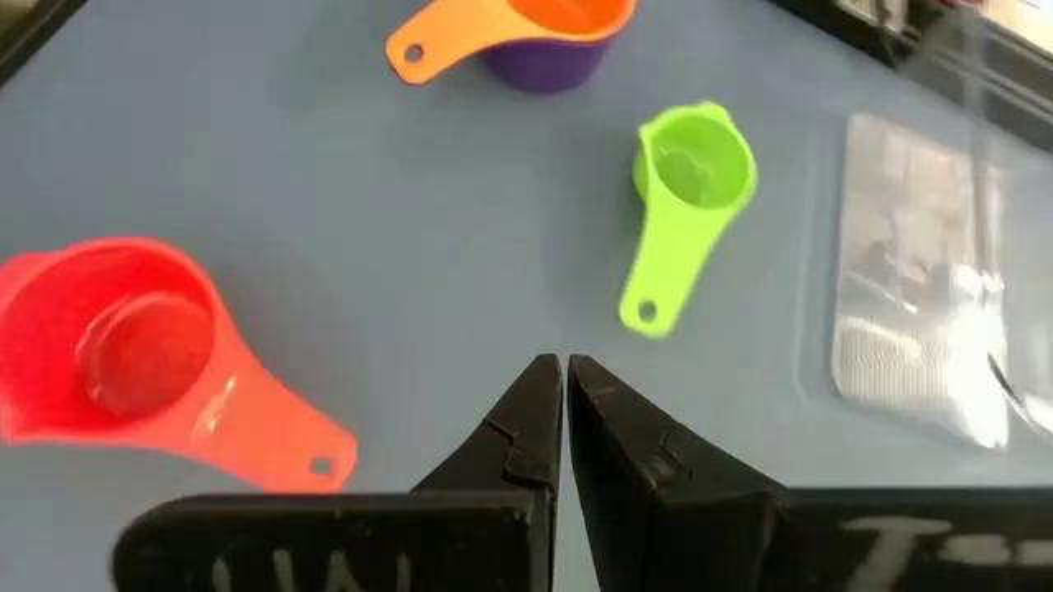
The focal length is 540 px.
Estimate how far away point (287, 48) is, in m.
0.299
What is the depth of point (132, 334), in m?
0.238
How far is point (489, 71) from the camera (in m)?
0.322
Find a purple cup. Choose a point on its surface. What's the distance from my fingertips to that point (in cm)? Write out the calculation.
Where the fingertips would meet: at (575, 385), depth ≈ 10.9 cm
Purple cup: at (552, 61), depth ≈ 29.3 cm
Forward = object depth - fingertip depth = 29.3 - 10.9 = 18.4 cm
Right of the fingertips ≈ 0.5 cm
Down from the fingertips ≈ -14.6 cm
Distance = √(forward² + right² + down²) = √(18.4² + 0.5² + (-14.6)²) = 23.5 cm
